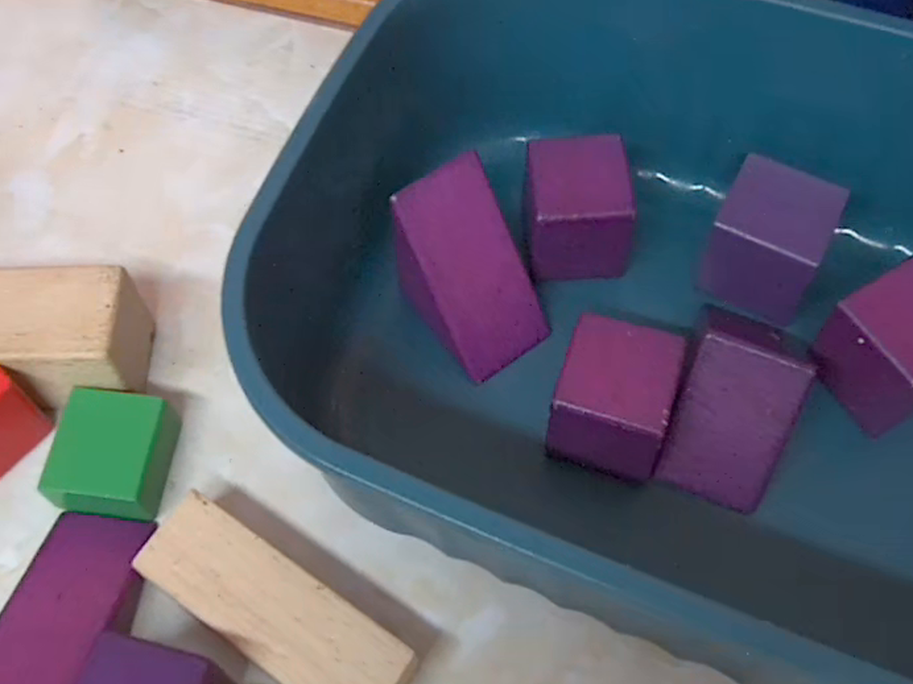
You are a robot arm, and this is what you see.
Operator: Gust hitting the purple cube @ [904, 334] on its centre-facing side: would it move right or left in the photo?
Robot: Right.
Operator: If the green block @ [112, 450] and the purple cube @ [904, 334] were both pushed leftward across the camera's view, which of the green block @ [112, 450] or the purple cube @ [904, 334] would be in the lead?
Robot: The green block.
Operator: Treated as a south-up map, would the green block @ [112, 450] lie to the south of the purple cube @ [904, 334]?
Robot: No.
